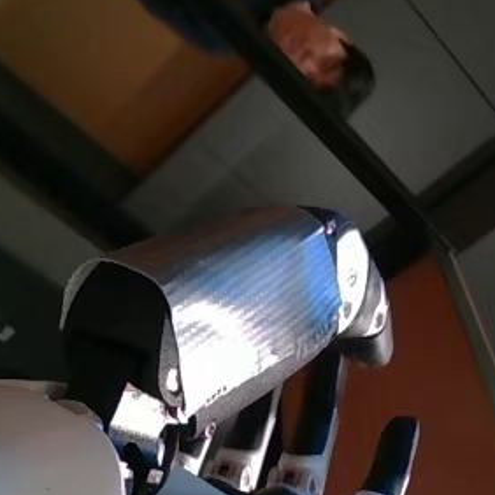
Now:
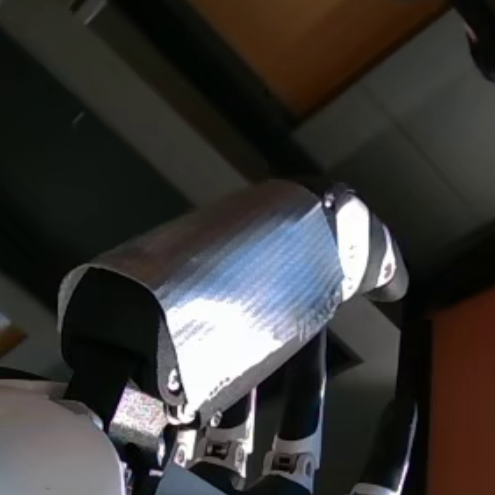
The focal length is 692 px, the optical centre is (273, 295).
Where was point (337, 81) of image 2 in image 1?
[172, 137]
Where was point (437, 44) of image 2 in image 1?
[262, 95]
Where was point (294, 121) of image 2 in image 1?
[133, 180]
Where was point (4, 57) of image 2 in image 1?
out of view
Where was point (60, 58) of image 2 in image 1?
out of view
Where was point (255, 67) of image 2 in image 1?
[88, 131]
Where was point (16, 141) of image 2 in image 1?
out of view
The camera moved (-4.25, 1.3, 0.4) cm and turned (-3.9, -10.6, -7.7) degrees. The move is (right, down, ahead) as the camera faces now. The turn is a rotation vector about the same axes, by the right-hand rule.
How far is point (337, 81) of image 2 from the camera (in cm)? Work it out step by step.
Match in image 1: (172, 137)
Lens distortion: small
With the camera's turn undone = (172, 137) rotated by (3.9, 10.6, 7.7) degrees = (325, 84)
Disparity in x = 325 - 337 = -12 px
Pixels from centre = 325 - 273 = 52 px
Depth = (focal length × move right - pixels from centre × move ahead) / disparity = (692 × (-4.25) - 52 × 0.4) / (-12) = (-2941 - 20.8) / (-12) = -2961.8 / (-12) = 246.8 cm
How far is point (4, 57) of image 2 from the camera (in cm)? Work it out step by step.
Match in image 1: out of view, so can't triangulate
Depth ≈ 230.0 cm
